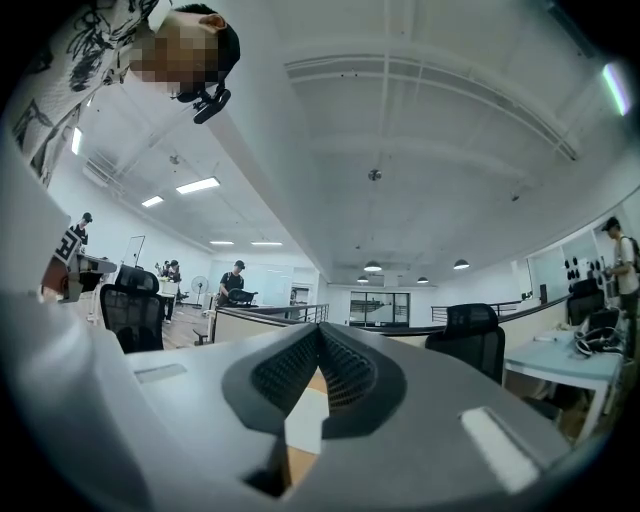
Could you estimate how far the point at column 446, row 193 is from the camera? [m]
2.70
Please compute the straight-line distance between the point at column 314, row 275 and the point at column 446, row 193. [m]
4.79
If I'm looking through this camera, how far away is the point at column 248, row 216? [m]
4.60
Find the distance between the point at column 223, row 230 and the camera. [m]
5.61
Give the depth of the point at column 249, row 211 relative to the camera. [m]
4.35
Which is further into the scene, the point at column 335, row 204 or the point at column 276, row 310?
point at column 335, row 204
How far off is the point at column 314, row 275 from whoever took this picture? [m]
5.65
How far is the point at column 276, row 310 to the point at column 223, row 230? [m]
5.33
